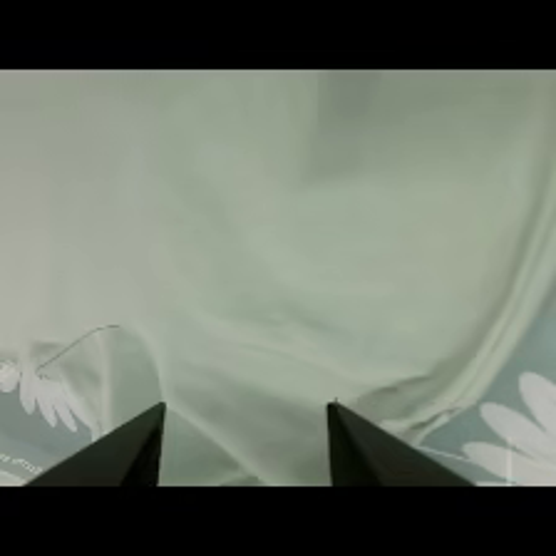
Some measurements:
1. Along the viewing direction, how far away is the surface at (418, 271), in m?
Maybe 0.22 m.
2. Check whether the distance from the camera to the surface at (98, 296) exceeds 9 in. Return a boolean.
true
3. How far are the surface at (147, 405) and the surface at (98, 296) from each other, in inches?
3 in
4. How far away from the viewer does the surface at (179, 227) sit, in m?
Depth: 0.27 m.
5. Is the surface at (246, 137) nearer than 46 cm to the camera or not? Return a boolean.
true
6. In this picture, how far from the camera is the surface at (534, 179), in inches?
Estimated at 7 in.
